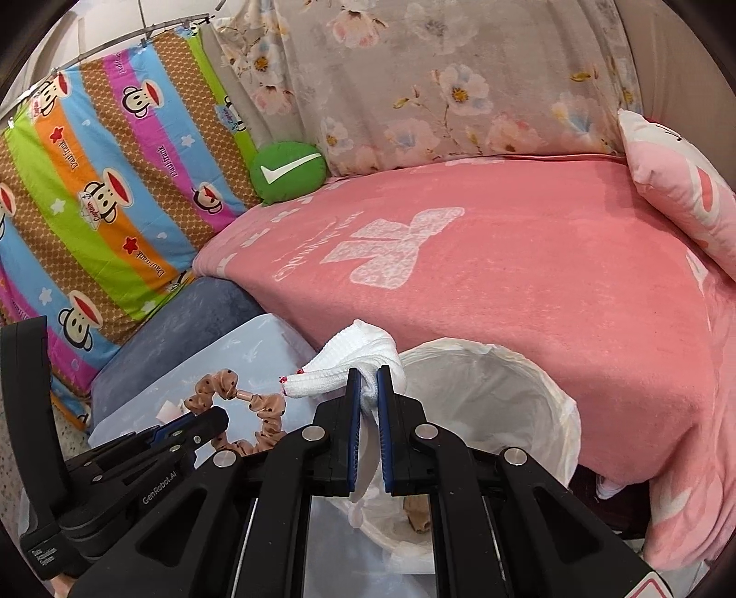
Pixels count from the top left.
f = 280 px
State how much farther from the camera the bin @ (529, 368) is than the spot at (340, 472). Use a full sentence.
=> From the viewpoint, the bin @ (529, 368) is farther than the spot at (340, 472) by approximately 19.6 cm.
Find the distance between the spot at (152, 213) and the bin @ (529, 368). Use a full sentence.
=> The real-world distance between the spot at (152, 213) and the bin @ (529, 368) is approximately 120.8 cm.
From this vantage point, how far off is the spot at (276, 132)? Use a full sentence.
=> The estimated depth of the spot at (276, 132) from the camera is 109.3 cm.
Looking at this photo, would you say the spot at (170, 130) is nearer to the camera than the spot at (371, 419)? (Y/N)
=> N
